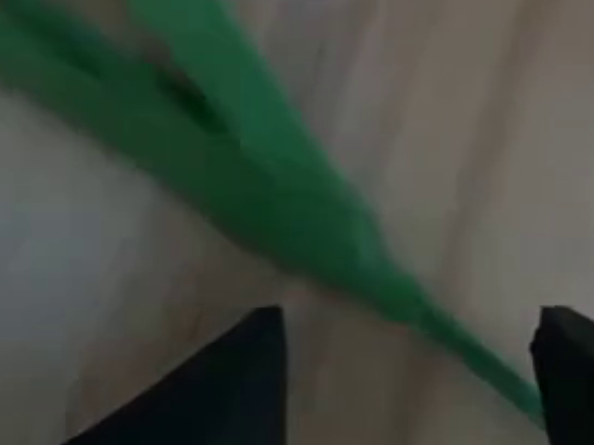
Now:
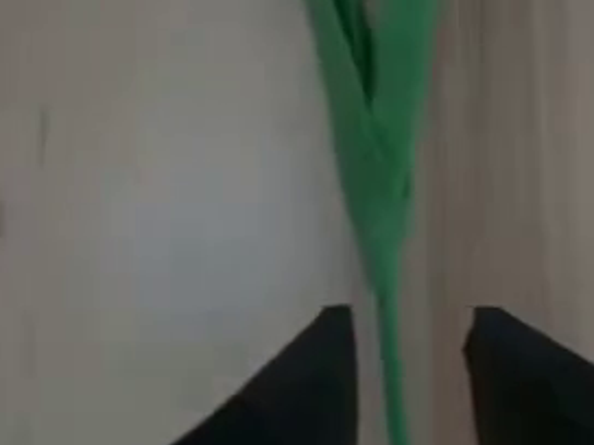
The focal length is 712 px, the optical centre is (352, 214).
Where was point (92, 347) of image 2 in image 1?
out of view
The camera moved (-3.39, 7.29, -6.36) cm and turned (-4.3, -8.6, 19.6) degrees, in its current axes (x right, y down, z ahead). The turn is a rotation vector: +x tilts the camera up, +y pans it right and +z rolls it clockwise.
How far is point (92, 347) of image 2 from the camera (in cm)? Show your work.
Match in image 1: out of view, so can't triangulate
Depth by eye: about 17.0 cm
